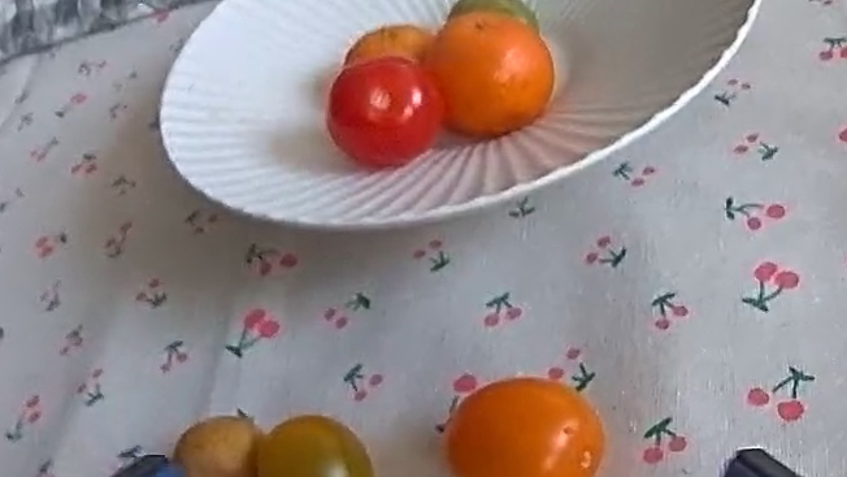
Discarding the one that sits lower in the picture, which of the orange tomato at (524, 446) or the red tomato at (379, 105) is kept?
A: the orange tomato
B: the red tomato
B: the red tomato
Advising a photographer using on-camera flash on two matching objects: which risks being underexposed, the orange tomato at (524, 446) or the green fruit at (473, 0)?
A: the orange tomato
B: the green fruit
B: the green fruit
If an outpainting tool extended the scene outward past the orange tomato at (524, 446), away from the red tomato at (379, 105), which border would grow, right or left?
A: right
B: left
A: right
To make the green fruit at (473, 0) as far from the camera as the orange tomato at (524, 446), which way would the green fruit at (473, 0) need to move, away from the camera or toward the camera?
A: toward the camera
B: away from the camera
A: toward the camera
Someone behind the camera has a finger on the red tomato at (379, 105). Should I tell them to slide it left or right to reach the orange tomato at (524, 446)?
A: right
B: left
A: right
